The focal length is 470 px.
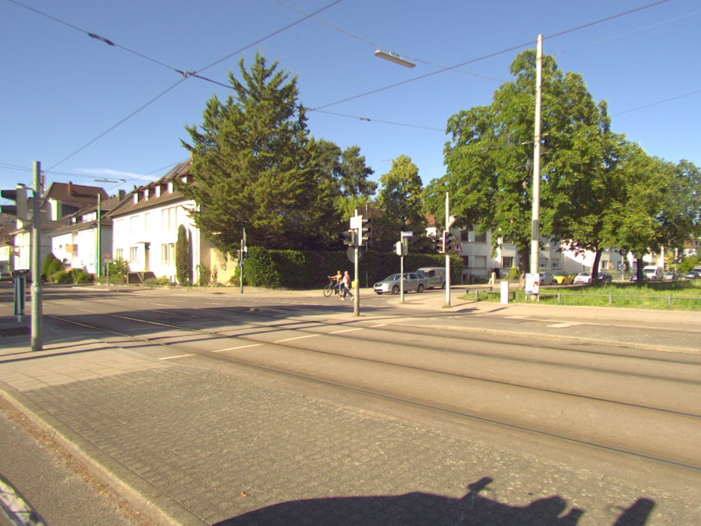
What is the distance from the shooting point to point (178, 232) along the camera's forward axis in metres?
38.8

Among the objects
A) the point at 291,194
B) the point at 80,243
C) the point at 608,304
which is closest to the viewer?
the point at 608,304

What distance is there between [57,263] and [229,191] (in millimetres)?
49255

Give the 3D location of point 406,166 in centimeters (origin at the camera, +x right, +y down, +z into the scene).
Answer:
(572, -952, 4724)

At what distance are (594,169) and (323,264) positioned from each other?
20266mm

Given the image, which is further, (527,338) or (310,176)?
(310,176)

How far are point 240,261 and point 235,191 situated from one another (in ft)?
19.0

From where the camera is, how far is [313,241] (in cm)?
3875

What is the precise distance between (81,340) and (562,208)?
20371mm

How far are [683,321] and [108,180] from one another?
3658 centimetres

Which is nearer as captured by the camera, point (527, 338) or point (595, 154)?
point (527, 338)

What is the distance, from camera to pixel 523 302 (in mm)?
20109

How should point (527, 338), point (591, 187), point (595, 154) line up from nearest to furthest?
point (527, 338) → point (595, 154) → point (591, 187)

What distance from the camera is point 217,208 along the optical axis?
1241 inches

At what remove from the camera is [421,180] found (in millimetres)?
47391

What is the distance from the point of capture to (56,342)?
32.3 ft

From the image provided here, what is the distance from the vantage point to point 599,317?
14.9m

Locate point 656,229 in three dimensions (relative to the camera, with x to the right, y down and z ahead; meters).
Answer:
(16.18, -1.74, 23.78)

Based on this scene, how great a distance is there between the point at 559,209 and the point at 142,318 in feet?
62.4

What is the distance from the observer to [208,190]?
32.4m

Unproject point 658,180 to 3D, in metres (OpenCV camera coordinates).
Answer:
(15.22, -3.95, 22.26)

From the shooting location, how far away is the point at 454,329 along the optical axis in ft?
35.5

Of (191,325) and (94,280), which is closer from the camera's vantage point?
(191,325)
